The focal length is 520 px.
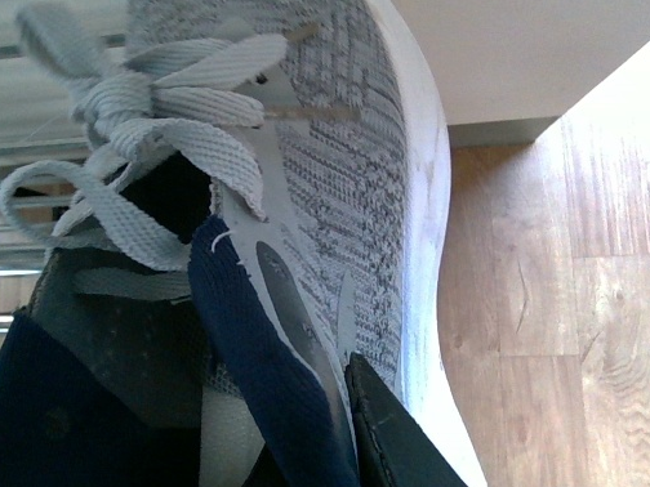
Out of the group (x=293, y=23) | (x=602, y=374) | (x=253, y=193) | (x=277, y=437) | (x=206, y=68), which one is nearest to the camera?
(x=277, y=437)

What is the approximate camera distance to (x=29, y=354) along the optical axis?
0.326 ft

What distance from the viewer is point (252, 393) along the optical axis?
2.52 inches

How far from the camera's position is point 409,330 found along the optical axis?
0.121m

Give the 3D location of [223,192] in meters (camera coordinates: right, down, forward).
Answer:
(-0.016, -0.008, 0.082)

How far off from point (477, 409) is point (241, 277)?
0.686 meters

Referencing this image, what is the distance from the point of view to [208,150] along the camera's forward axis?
86 millimetres

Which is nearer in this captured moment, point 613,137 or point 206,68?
point 206,68

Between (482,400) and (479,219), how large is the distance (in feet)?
0.789

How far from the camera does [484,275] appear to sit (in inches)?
27.45

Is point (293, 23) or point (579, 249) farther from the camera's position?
point (579, 249)

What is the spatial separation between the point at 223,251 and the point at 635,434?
0.768 m

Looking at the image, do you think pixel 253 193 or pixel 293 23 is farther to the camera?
pixel 293 23

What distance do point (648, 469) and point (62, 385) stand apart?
777 mm

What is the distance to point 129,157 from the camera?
9.1 centimetres

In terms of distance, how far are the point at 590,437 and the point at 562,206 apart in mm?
301

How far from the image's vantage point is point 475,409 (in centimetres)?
68.6

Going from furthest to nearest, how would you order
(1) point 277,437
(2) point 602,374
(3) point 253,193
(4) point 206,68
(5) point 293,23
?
(2) point 602,374 → (5) point 293,23 → (4) point 206,68 → (3) point 253,193 → (1) point 277,437

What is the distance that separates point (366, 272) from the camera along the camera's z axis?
11.3cm

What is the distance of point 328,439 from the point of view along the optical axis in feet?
0.210

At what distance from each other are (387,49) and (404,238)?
4.9 centimetres

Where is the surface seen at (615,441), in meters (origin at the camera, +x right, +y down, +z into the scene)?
(0.373, 0.255, 0.672)

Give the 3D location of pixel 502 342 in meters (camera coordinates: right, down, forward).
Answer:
(0.233, 0.130, 0.688)
